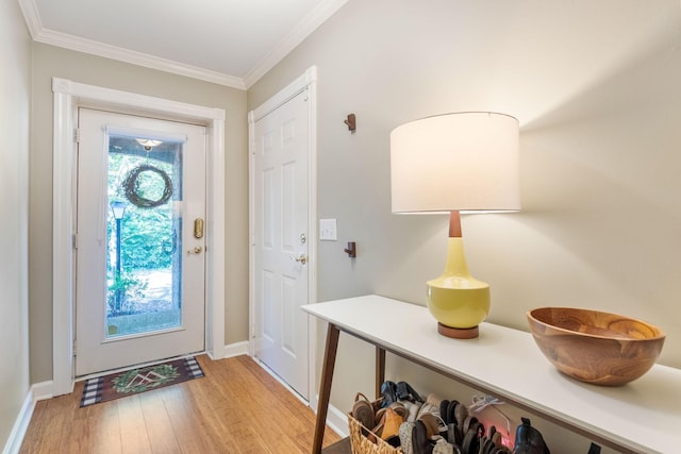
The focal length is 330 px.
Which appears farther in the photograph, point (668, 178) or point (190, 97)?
point (190, 97)

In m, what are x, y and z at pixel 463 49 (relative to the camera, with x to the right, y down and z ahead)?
(0.45, -0.65, 1.20)

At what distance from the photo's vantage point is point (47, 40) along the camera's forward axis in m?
2.12

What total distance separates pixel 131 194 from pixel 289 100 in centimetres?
142

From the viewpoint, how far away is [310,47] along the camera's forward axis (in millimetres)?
2055

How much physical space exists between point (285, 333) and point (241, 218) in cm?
109

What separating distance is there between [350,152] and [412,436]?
1266 millimetres

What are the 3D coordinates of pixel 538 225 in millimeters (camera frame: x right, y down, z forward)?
(596, -3, 990)

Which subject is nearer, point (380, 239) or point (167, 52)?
point (380, 239)

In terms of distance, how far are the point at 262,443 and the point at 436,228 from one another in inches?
55.7

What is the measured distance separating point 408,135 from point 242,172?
84.6 inches

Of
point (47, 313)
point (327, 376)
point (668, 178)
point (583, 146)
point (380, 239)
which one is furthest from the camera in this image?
point (47, 313)

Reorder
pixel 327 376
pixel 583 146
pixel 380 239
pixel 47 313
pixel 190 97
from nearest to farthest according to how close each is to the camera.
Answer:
1. pixel 583 146
2. pixel 327 376
3. pixel 380 239
4. pixel 47 313
5. pixel 190 97

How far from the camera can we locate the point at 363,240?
65.0 inches

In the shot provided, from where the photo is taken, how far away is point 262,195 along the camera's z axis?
2617 mm

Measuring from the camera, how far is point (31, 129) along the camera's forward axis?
2.06m

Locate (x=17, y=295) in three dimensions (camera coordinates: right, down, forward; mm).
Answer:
(-1731, 365, 1769)

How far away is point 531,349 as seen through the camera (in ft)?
2.82

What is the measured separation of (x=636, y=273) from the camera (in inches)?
31.9

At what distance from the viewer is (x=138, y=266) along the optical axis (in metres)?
2.56

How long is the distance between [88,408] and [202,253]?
1.24m

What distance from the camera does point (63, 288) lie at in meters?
2.15

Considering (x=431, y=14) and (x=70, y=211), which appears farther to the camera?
(x=70, y=211)
